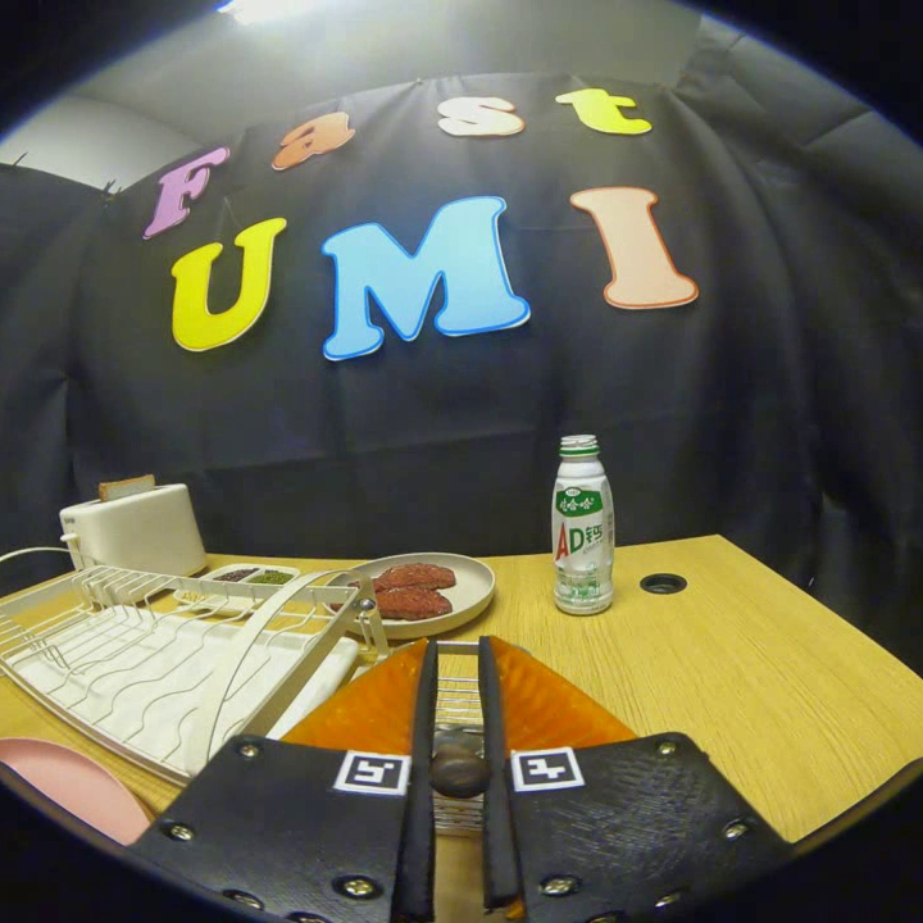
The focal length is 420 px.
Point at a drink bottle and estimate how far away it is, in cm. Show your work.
Location: (582, 526)
Opposite edges: (551, 525), (614, 525)
Span in pixels = 614 - 551 = 63 px
Real span ~ 6.0 cm
Distance from the camera = focal length * real span / span in pixels = 420 * 6.0 / 63 = 40.0 cm
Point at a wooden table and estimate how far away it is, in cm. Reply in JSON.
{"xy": [782, 668], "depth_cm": 20.8}
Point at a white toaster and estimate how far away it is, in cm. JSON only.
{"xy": [136, 528], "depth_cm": 46.5}
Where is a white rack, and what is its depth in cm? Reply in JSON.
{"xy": [141, 648], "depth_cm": 30.9}
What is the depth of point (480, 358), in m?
0.610
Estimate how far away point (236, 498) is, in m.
0.720
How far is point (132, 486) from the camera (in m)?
0.516
